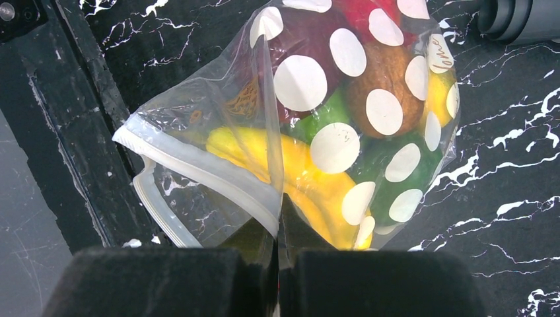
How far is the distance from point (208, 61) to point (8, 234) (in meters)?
0.35

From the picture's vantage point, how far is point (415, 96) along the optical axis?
18.1 cm

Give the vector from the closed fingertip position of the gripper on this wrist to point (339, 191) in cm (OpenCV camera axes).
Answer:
(3.5, -0.2, 1.1)

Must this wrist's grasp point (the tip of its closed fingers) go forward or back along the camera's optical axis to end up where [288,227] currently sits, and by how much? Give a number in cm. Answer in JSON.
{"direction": "back", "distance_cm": 5.3}

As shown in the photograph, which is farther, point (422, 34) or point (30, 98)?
point (30, 98)

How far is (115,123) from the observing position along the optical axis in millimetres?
335

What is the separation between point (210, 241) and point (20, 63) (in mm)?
309

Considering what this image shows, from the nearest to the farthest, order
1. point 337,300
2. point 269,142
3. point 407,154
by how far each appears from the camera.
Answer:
point 337,300 → point 269,142 → point 407,154

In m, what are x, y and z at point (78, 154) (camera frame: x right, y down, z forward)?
(-0.245, -0.009, 0.345)

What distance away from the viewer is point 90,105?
0.34 metres

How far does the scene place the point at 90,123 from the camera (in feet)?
1.11

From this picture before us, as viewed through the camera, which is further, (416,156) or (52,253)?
(52,253)

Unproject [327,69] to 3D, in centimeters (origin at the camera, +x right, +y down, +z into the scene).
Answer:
(2.6, -5.0, 15.4)

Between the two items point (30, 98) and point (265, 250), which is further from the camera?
point (30, 98)

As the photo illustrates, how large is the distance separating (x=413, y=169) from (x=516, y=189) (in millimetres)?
186

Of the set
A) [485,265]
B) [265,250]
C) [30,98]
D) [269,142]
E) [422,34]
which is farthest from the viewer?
[30,98]

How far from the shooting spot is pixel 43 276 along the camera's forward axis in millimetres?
373

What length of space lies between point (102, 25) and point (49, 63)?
0.08 meters

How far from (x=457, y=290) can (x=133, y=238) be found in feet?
1.27

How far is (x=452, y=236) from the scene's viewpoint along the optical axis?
0.30 m

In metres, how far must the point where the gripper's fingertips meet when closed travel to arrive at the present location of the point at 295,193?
0.01

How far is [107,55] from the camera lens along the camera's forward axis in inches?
12.69

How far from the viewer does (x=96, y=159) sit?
0.34 metres

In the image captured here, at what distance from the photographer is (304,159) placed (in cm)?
15.2

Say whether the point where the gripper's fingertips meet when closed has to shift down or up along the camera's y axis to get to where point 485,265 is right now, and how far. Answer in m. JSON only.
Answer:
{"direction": "down", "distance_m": 0.092}

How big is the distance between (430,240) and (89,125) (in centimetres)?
41.1

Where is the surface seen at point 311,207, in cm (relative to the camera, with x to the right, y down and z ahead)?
(1.7, 2.5, 15.5)
